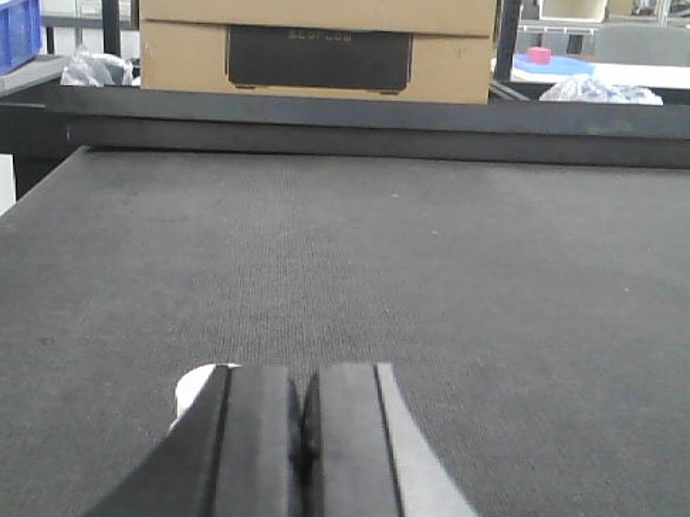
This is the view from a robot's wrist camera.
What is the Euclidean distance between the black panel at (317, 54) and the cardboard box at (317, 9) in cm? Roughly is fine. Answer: approx 6 centimeters
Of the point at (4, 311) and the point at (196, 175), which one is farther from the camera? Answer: That's the point at (196, 175).
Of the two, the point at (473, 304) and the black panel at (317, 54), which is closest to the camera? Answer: The nearer one is the point at (473, 304).
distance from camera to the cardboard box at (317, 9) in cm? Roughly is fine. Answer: Looks like 94 centimeters.
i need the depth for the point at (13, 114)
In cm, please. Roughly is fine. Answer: The depth is 121 centimeters.
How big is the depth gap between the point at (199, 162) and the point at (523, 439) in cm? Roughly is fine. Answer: Looks like 49 centimeters.
